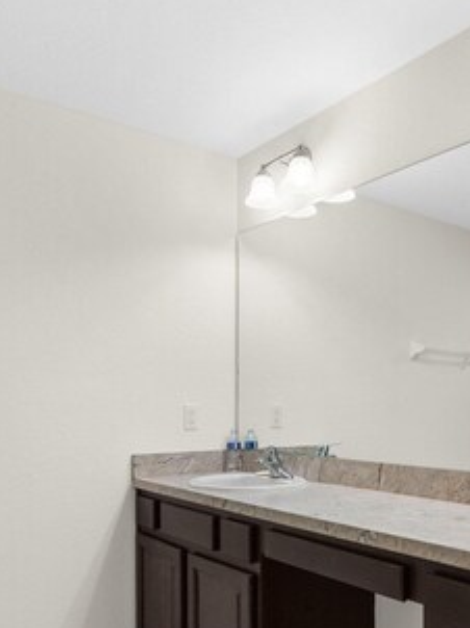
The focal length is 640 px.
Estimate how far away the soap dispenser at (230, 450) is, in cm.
294.9
